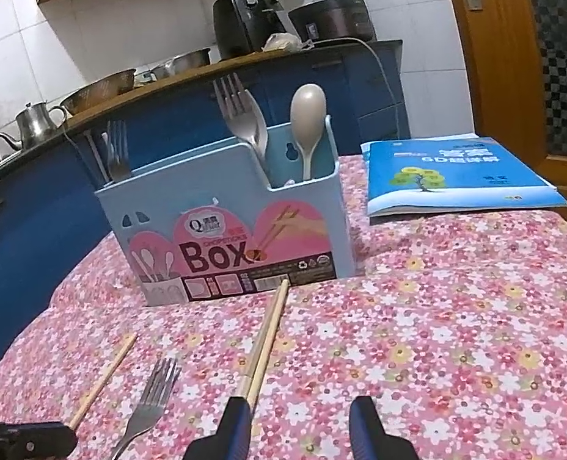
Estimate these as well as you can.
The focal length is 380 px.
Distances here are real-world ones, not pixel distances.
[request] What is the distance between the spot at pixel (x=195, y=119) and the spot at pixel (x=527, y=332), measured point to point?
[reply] They're about 80.1 cm apart.
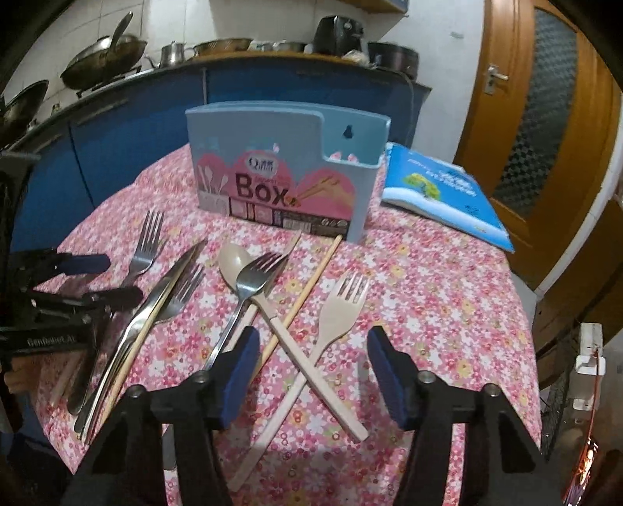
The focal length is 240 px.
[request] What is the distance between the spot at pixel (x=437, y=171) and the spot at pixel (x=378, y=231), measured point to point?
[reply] They're about 24.0 cm apart.
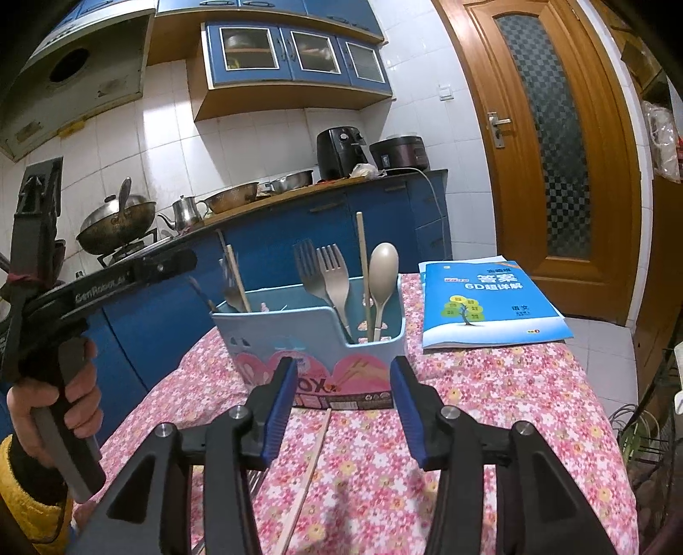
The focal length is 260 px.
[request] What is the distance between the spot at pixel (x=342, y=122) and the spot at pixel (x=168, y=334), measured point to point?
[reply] They're about 153.0 cm apart.
